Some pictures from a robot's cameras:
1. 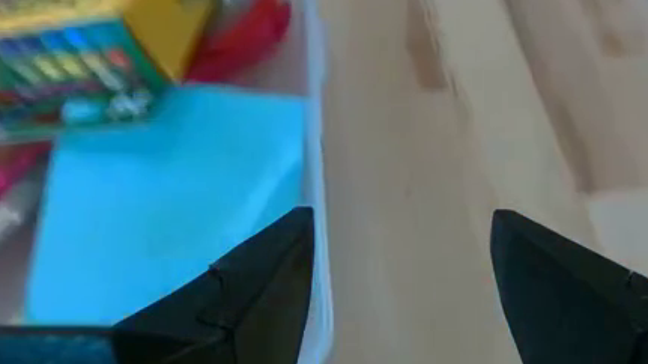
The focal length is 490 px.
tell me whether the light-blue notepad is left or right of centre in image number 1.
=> Left
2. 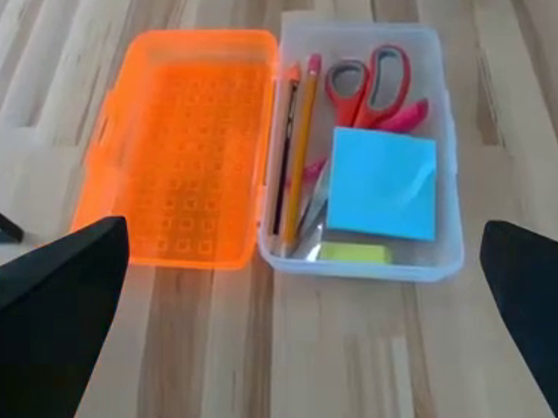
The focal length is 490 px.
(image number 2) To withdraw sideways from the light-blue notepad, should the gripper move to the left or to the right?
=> Left
